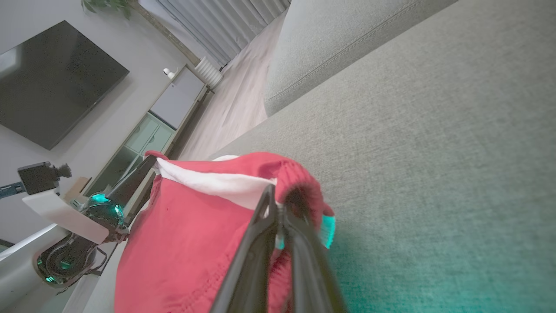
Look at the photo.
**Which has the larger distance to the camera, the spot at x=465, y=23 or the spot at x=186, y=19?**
The spot at x=186, y=19

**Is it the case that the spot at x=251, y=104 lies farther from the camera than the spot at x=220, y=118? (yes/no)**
No

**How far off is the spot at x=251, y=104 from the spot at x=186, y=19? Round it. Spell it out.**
Nine feet

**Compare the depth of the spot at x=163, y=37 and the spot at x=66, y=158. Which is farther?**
The spot at x=163, y=37

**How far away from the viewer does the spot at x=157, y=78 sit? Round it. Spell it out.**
Nine feet

